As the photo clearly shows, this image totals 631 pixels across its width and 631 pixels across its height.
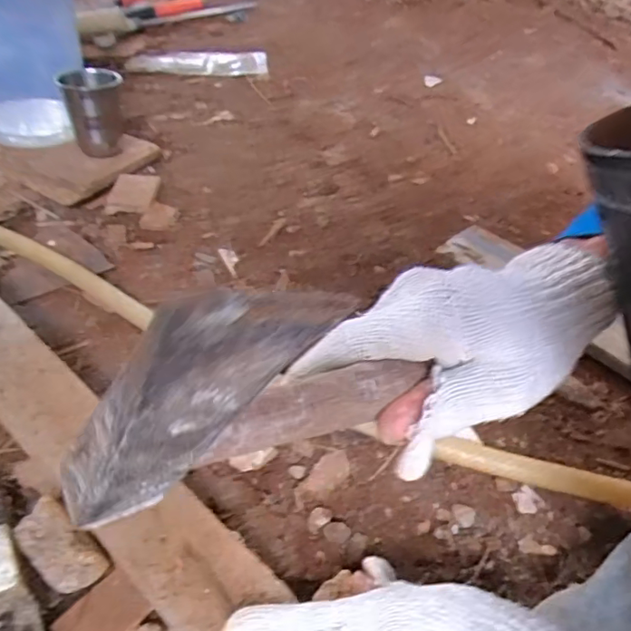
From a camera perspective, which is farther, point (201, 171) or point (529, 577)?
point (201, 171)

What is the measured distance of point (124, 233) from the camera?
0.61 metres

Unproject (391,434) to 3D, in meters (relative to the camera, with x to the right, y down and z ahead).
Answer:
(0.034, 0.053, 0.232)

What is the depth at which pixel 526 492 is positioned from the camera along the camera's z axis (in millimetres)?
410

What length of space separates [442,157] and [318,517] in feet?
1.86

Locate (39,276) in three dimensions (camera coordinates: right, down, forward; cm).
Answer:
(-28.8, -4.1, 54.5)

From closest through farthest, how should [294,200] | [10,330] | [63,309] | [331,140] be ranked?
[10,330], [63,309], [294,200], [331,140]

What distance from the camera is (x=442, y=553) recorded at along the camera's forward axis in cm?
36.9

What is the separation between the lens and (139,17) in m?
1.06

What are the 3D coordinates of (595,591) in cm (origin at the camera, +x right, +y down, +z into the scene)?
(17.1, 16.9, 32.1)

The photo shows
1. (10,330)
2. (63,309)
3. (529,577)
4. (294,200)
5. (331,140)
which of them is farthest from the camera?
(331,140)

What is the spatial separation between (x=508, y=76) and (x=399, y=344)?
94.2cm

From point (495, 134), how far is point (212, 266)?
0.52 metres

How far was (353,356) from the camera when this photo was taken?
0.24 meters

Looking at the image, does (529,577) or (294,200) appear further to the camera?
(294,200)

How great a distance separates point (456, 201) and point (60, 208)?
49.4 cm

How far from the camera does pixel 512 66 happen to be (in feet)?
3.34

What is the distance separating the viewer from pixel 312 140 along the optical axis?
762 millimetres

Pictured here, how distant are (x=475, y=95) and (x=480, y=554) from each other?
78.0 centimetres

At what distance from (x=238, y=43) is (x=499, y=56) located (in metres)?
0.52

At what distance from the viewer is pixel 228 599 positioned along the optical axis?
1.004 feet

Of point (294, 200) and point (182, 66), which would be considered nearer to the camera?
point (294, 200)

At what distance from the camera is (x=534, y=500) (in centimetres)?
40.6
